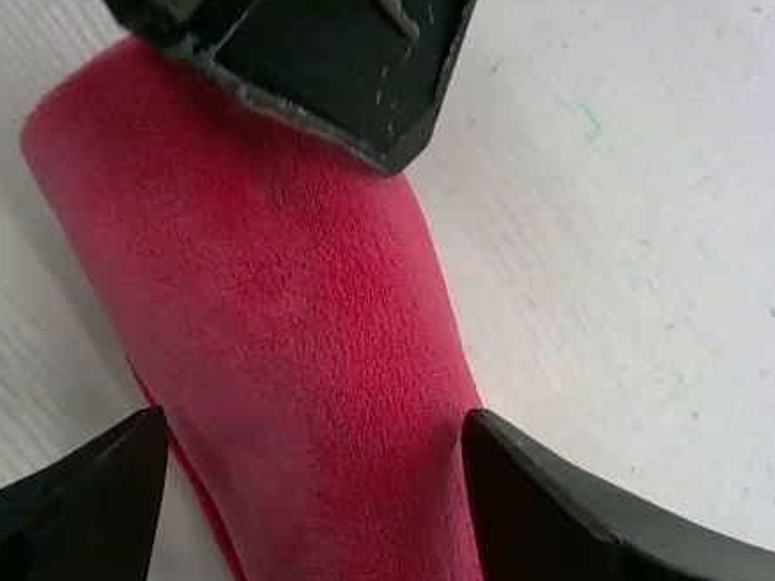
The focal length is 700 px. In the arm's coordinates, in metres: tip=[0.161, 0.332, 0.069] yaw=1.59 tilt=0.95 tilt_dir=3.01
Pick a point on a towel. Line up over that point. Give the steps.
Towel: at (264, 270)
Spot straight below the gripper: (313, 426)
Gap right in the picture ≈ -0.011 m
Gap up in the picture ≈ 0.031 m
Picture right, in the arm's axes = (cos(yaw), sin(yaw)) = (cos(1.59), sin(1.59)) = (-0.019, 1.000)
Picture up, in the arm's axes = (-sin(yaw), cos(yaw)) = (-1.000, -0.019)
Move = gap right · picture right + gap up · picture up = -0.011 · (-0.019, 1.000) + 0.031 · (-1.000, -0.019) = (-0.031, -0.012) m
New position = tip + move = (0.161, 0.332) + (-0.031, -0.012) = (0.130, 0.320) m
Length of the move = √((-0.031)² + (-0.012)²) = 0.033 m
Already lined up (within 0.02 m)? 0.033 ≥ 0.02, so no
